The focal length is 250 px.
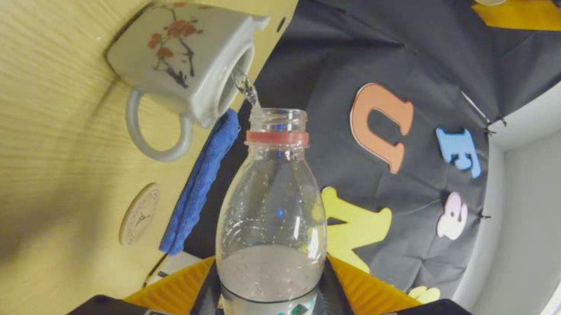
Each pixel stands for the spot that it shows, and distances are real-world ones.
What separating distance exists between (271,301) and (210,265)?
0.04 m

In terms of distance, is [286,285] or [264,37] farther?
[264,37]

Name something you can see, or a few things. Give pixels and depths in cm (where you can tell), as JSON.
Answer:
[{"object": "water bottle", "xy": [271, 230]}, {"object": "teapot", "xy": [179, 68], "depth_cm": 8.8}]

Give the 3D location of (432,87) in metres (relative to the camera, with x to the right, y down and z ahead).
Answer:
(0.772, -0.398, 1.008)

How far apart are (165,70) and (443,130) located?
128.9 cm

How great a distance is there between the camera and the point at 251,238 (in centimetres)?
10.2

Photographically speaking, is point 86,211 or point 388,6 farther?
point 388,6

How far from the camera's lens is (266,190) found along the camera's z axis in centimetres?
10.6

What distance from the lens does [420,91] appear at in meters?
0.98

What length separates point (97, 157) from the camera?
12.8cm

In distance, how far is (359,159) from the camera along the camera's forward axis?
80.5cm

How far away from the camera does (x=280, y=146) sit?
0.360ft

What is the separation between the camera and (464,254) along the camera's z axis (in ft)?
2.96

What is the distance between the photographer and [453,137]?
3.410 feet

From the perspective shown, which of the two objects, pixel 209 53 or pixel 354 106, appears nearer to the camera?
pixel 209 53

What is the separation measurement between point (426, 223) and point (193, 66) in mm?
1053

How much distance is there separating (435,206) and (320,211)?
1034 millimetres

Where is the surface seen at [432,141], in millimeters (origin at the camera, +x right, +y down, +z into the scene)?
(713, -79, 971)
